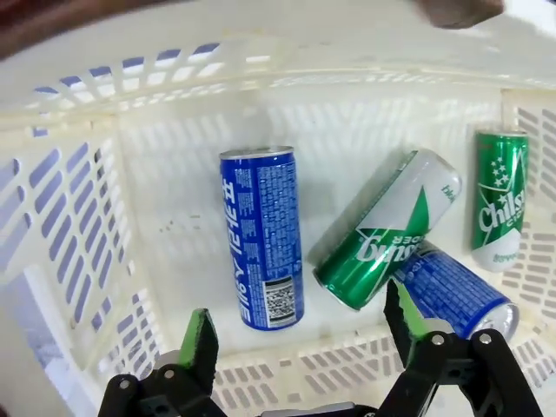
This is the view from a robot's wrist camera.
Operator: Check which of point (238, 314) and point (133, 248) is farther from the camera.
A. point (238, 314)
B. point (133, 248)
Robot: A. point (238, 314)
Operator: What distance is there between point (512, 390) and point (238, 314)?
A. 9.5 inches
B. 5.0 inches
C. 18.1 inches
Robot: A. 9.5 inches
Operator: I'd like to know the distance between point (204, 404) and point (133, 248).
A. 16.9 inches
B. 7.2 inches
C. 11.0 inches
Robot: B. 7.2 inches
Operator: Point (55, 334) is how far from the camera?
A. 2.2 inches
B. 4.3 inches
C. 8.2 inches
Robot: B. 4.3 inches
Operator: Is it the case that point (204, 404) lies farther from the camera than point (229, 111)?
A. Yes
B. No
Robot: B. No
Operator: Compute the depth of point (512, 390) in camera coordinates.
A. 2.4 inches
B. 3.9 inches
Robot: A. 2.4 inches
